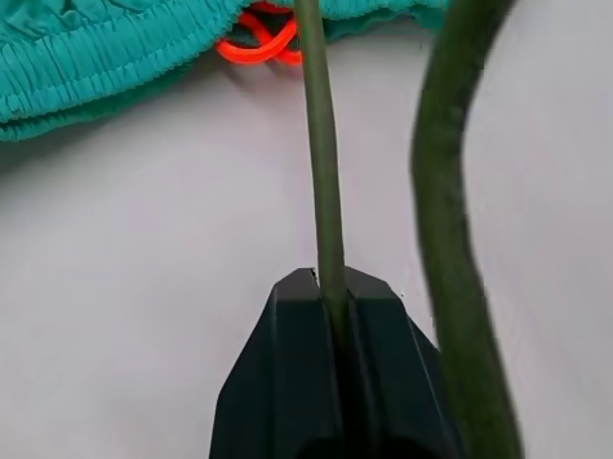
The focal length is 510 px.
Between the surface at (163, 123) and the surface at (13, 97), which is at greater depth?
the surface at (163, 123)
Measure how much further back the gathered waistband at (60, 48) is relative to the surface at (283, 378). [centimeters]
9.1cm
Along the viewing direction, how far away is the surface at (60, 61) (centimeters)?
15.4cm
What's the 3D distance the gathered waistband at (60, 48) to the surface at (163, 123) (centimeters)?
3.9cm
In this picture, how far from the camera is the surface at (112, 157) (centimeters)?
16.8cm
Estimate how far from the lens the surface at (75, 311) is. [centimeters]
15.7cm
